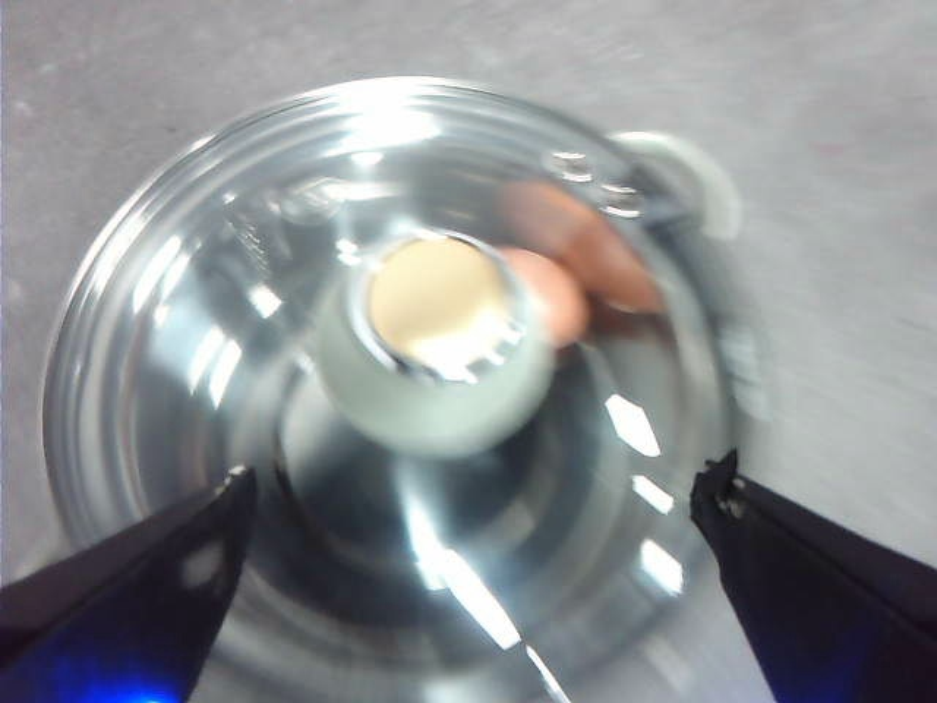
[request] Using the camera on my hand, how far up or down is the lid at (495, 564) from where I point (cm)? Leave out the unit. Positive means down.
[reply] +13
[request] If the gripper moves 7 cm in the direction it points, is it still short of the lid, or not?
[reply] Yes.
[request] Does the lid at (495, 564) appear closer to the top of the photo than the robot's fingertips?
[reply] No.
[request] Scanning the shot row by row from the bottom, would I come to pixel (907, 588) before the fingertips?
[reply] Yes.
